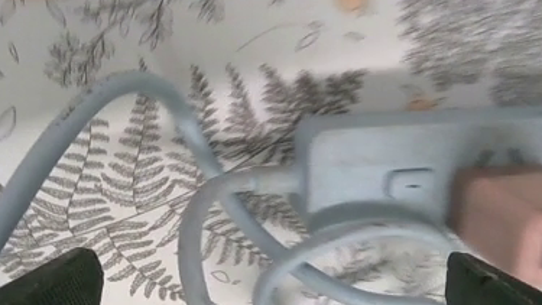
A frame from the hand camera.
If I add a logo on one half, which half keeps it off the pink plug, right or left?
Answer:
left
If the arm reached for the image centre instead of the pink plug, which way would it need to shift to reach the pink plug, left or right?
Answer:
right
